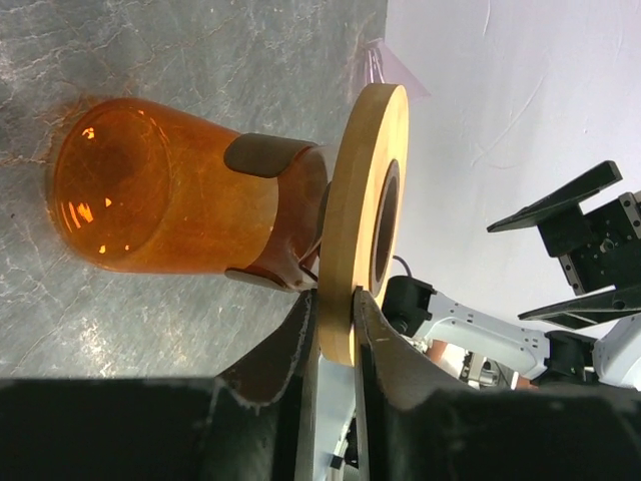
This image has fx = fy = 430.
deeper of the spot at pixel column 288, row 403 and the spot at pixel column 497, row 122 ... the spot at pixel column 497, row 122
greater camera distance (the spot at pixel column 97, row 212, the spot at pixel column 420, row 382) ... the spot at pixel column 97, row 212
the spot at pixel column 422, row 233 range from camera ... 95 cm
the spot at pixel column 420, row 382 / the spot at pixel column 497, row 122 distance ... 82 cm
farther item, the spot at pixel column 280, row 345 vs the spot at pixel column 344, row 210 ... the spot at pixel column 344, row 210
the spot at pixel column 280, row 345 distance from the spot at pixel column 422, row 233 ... 89 cm
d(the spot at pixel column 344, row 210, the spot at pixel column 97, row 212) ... 14 cm
